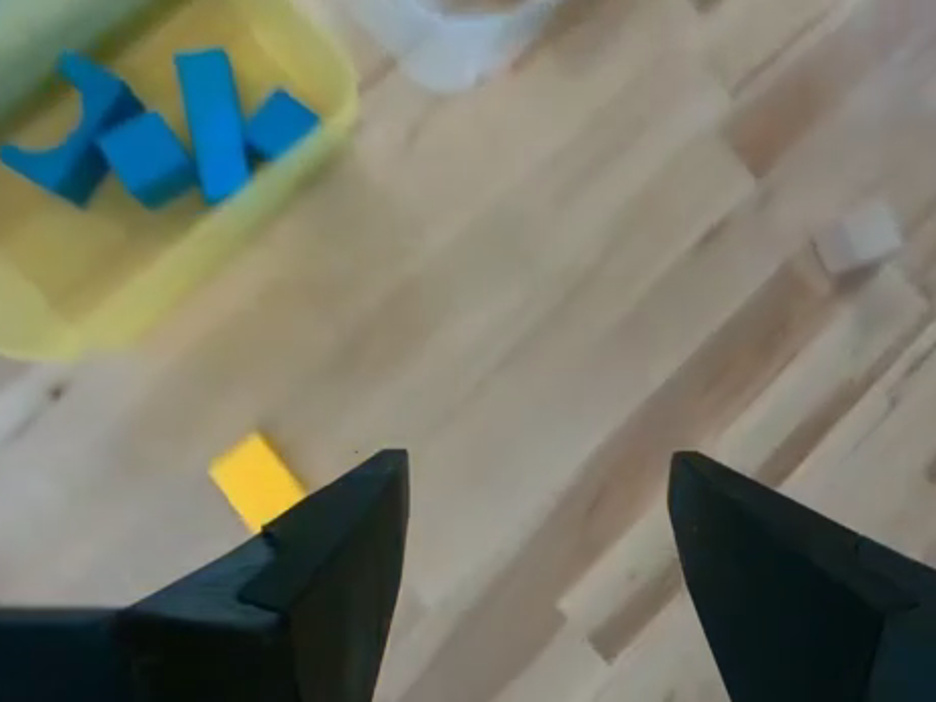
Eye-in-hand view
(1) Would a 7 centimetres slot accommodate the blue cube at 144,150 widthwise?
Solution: Yes.
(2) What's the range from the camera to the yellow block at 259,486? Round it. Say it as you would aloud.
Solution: Thirty-one centimetres.
